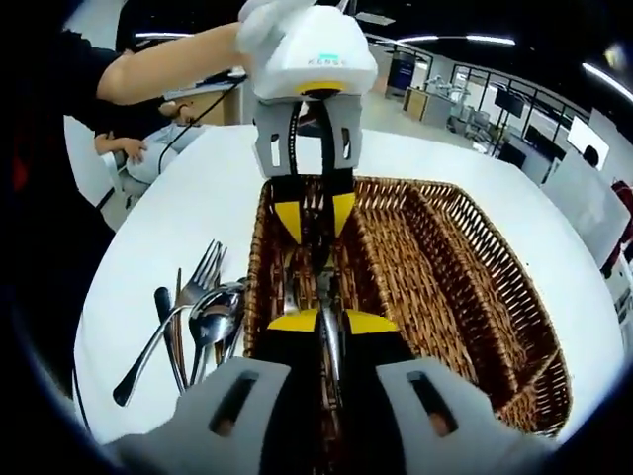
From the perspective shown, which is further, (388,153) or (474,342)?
(388,153)

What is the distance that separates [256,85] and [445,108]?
4906 millimetres

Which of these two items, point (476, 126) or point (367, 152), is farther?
point (476, 126)

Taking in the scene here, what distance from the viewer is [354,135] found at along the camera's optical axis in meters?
0.16

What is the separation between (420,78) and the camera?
4.40m

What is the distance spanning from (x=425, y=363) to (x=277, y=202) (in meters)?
0.15

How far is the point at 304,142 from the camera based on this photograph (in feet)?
1.36

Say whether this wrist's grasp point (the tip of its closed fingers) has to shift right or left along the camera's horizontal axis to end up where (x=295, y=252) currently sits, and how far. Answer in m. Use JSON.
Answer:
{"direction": "left", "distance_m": 0.042}

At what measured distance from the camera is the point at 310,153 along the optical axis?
37.7cm

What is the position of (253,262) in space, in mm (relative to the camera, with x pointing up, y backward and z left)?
(-27, -130, 49)

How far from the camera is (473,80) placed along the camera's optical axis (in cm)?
347.0

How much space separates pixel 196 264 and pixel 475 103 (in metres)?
5.93

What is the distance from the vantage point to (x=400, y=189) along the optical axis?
0.24 meters

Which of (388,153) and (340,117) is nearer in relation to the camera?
(340,117)

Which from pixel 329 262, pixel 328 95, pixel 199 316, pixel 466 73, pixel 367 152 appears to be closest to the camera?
pixel 328 95

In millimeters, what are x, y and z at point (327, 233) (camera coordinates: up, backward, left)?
(-11, -200, 0)

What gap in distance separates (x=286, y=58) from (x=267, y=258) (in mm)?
141

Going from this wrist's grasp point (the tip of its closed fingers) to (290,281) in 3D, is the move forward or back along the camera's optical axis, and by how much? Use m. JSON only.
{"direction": "forward", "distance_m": 0.047}

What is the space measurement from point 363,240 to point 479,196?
337 millimetres

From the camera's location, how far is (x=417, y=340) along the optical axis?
0.452ft

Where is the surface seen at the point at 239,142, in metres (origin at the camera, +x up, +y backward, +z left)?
(0.172, -0.403, 0.190)

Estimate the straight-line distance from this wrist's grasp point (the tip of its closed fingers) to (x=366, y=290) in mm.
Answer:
31

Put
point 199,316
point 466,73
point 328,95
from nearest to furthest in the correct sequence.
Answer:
point 328,95 < point 199,316 < point 466,73

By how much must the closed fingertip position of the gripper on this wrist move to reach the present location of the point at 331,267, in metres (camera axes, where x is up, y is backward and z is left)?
(0.013, -0.062, 0.008)

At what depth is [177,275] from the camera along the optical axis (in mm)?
163

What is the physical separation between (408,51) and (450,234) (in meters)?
6.31

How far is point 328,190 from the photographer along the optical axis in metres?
0.18
